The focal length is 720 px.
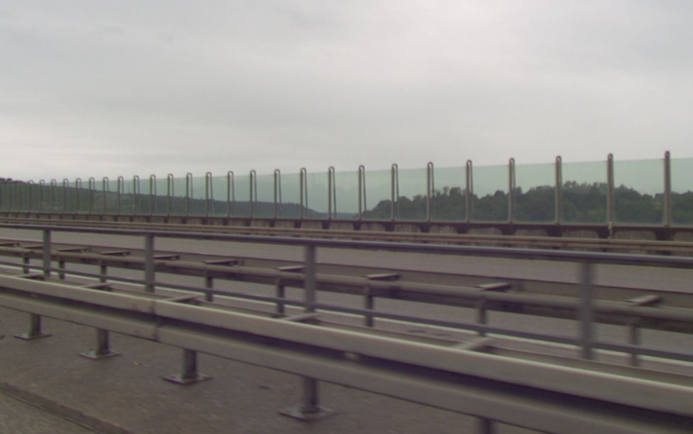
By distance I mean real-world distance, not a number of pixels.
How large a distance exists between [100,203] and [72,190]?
4490mm

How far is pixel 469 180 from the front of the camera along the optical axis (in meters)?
29.3

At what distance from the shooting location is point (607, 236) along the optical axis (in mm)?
25047

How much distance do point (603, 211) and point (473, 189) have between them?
5566 mm

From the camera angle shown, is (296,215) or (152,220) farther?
(152,220)

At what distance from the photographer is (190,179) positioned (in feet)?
142

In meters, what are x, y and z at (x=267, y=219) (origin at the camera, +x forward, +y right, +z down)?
(37.88, -4.11, 0.12)

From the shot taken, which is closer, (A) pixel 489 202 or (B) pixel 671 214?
(B) pixel 671 214

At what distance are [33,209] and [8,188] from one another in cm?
414

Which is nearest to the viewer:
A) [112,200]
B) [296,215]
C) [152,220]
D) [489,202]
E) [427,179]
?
[489,202]

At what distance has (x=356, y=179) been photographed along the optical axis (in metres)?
33.5

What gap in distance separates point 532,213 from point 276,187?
14905mm

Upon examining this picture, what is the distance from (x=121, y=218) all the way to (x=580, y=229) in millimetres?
32520

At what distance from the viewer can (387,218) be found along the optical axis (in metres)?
32.2

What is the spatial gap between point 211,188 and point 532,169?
68.2 feet

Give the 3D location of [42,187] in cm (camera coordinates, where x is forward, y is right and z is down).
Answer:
(5683, -2377, -224)

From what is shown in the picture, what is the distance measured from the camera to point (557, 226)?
26472 millimetres

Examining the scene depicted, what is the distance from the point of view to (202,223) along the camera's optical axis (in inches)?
1643

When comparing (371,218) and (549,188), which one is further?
(371,218)

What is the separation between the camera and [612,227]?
2497cm

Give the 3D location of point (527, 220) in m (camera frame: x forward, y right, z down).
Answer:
(27.47, 7.02, 0.10)

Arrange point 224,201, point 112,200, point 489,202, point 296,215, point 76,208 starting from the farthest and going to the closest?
point 76,208
point 112,200
point 224,201
point 296,215
point 489,202

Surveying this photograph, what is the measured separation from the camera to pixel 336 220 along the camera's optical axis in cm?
3449
